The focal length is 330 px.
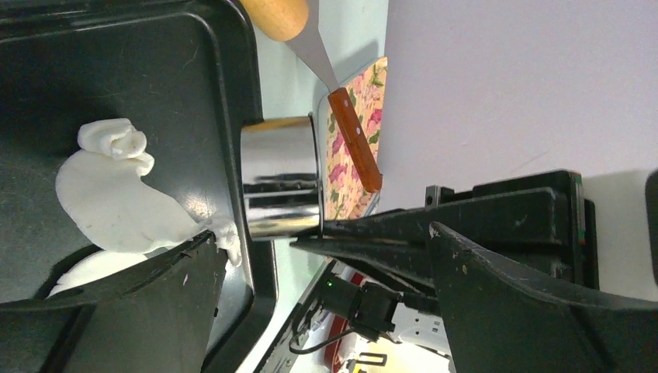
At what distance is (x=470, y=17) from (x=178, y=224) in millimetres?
558

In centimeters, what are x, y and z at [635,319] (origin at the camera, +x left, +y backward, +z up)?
(-4.4, -4.8, -1.9)

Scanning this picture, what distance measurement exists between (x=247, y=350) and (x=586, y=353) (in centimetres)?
36.1

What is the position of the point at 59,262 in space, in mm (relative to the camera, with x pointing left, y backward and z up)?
(143, -174, -40)

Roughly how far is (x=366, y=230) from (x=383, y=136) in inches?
23.34

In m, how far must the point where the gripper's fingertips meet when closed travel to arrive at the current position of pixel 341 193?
0.41

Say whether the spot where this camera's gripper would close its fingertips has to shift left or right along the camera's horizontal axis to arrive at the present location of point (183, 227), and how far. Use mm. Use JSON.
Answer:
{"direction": "left", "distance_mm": 64}

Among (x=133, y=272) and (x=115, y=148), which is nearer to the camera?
(x=133, y=272)

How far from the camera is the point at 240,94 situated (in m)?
0.25

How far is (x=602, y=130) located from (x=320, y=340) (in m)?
0.65

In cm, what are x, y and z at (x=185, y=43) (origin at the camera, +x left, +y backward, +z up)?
(9.1, -20.6, 8.9)

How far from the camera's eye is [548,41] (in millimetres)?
502

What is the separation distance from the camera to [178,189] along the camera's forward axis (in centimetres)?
23.5

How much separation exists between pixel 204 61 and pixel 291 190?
12.9 centimetres

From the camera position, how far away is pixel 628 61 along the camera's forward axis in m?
0.47

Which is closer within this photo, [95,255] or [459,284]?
[459,284]

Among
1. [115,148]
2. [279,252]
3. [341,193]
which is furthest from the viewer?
[341,193]

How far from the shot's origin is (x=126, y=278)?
0.09 m

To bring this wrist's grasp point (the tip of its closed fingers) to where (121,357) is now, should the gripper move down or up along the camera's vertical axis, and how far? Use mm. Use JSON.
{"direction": "down", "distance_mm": 18}

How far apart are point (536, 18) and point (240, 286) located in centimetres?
55.5

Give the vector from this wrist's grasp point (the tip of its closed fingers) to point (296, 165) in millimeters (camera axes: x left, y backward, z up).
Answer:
(14, -5, 29)

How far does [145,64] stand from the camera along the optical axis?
18.6 cm

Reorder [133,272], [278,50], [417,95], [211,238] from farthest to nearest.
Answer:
[417,95] > [278,50] > [211,238] > [133,272]

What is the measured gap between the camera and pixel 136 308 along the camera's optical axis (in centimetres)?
7.7

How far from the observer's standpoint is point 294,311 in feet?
1.73

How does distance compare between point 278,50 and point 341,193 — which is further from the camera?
point 341,193

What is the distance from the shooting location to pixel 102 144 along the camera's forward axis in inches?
6.34
